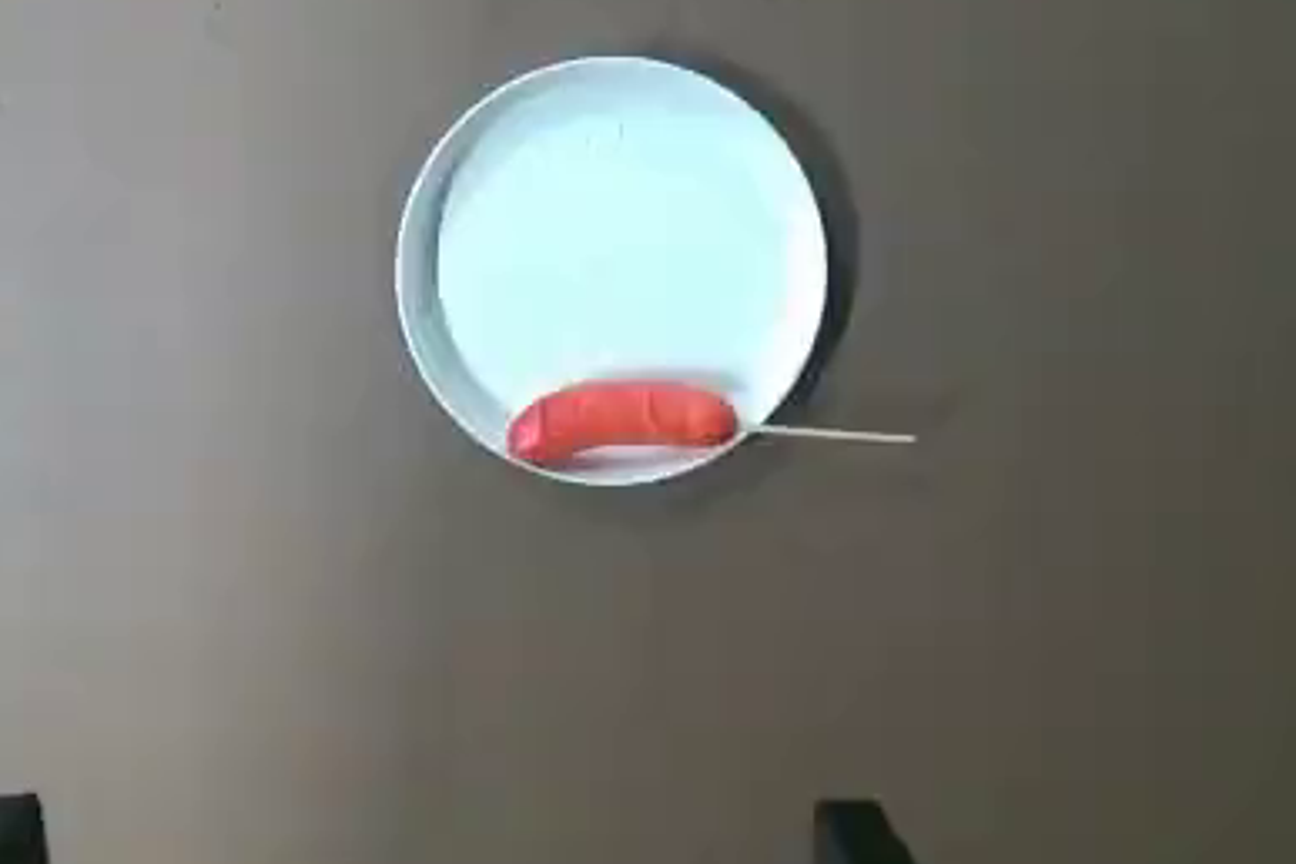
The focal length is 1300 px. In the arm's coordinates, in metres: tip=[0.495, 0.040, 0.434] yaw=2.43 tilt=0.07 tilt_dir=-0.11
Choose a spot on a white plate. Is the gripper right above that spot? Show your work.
White plate: at (611, 232)
Spot straight below the gripper: (551, 330)
Error right in the picture ≈ 0.025 m
Error up in the picture ≈ 0.043 m
Picture right, in the arm's axes = (cos(yaw), sin(yaw)) = (cos(2.43), sin(2.43)) = (-0.757, 0.653)
Picture up, in the arm's axes = (-sin(yaw), cos(yaw)) = (-0.653, -0.757)
Move = error right * picture right + error up * picture up = 0.025 * (-0.757, 0.653) + 0.043 * (-0.653, -0.757) = (-0.047, -0.016) m
New position = tip + move = (0.495, 0.040) + (-0.047, -0.016) = (0.448, 0.024) m
Distance to move = sqrt((-0.047)^2 + (-0.016)^2) = 0.050 m
Lined up (within 0.02 m)? 0.050 >= 0.02, so no
